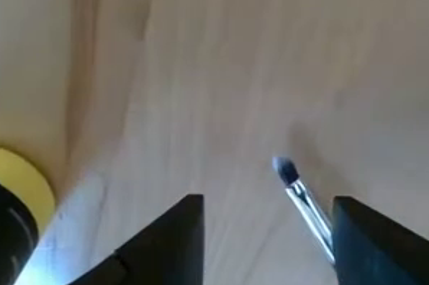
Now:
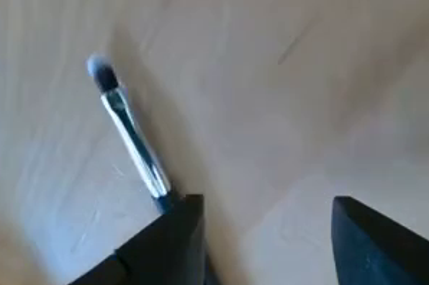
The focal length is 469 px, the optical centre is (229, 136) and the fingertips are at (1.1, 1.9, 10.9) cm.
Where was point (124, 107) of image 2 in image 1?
[303, 193]
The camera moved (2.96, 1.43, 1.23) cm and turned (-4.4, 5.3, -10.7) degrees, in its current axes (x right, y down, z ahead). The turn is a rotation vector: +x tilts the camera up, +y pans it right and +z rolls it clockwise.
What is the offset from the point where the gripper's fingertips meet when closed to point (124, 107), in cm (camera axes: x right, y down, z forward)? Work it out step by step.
Same point in image 1: (303, 193)
Lens distortion: small
Without the rotation = (303, 193) rotated by (4.4, -5.3, 10.7) degrees = (251, 165)
Parallax in x = 251 − 124 = 127 px
Pixels from centre = 251 − 229 = 22 px
Depth = (focal length × move right − pixels from centre × move ahead) ÷ parallax = (469 × 2.96 − 22 × 1.23) ÷ 127 = (1388.24 − 27.06) ÷ 127 = 1361.18 ÷ 127 = 10.7 cm
Right of the camera = (x − centre x) × depth ÷ focal length = (124 − 229) × 10.7 ÷ 469 = -2.4 cm
Down from the camera = (y − centre y) × depth ÷ focal length = (107 − 136) × 10.7 ÷ 469 = -0.7 cm
From the fingertips = (right, down, depth) − fingertips = (-2.4, -0.7, 10.7) − (1.1, 1.9, 10.9) = (-3.5, -2.6, -0.2) cm
Would the fingertips close on that exact spot? no
